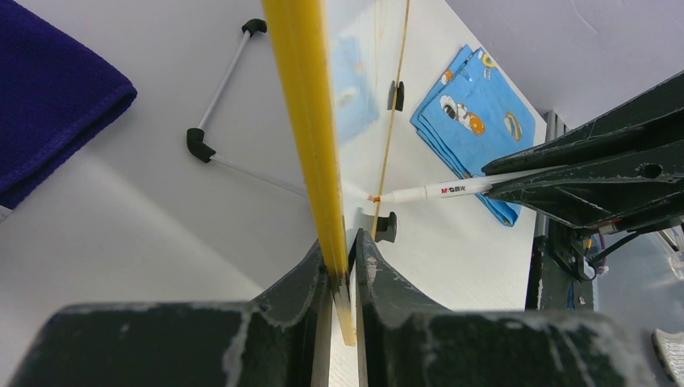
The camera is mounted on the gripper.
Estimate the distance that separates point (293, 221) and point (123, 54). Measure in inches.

6.4 inches

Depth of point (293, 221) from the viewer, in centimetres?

26.1 centimetres

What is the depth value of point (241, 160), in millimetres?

257 millimetres

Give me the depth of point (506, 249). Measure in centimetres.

41.2 centimetres

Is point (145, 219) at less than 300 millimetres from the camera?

Yes

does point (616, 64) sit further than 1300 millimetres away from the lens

No

